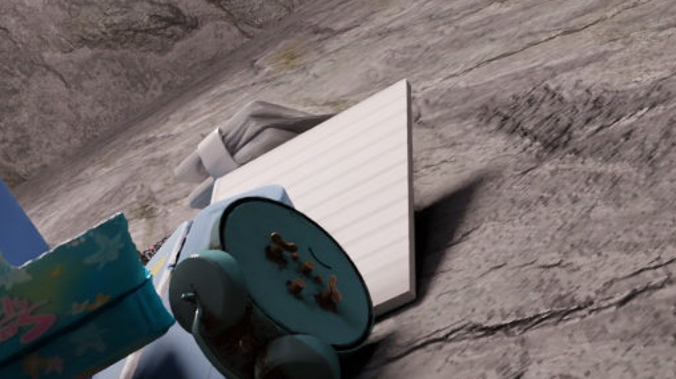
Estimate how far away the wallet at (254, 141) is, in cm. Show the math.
Opposite edges: (192, 209), (325, 114)
Physical size ≈ 11.4 cm
Size in the image = √((325 - 192)² + (209 - 114)²) = 163 px
Focal length ≈ 1220 px
Distance = focal length × physical size / size in the image = 1220 × 11.4 / 163 = 85.3 cm
